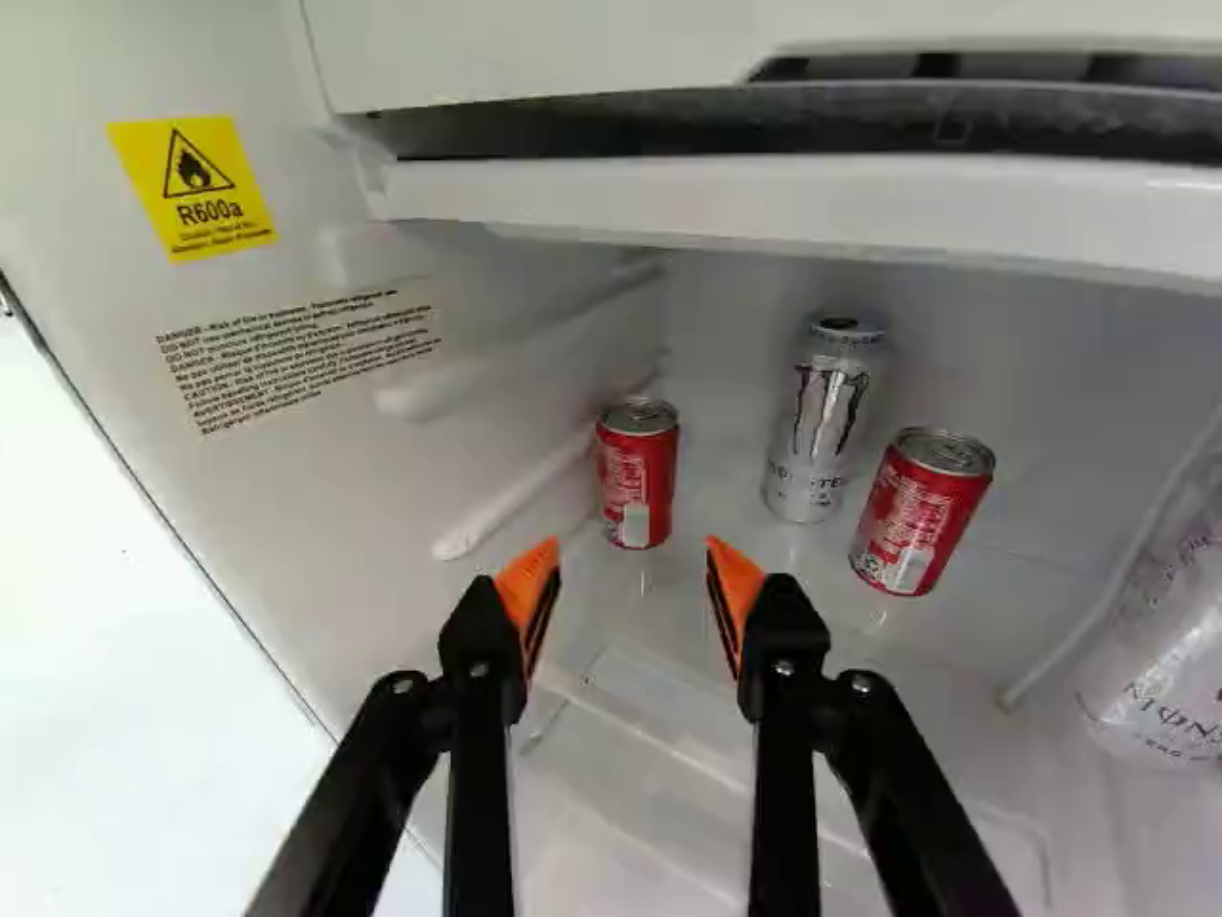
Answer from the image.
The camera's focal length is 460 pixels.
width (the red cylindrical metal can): 5.2 centimetres
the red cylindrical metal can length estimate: 11.0 centimetres
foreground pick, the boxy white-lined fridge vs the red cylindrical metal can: the boxy white-lined fridge
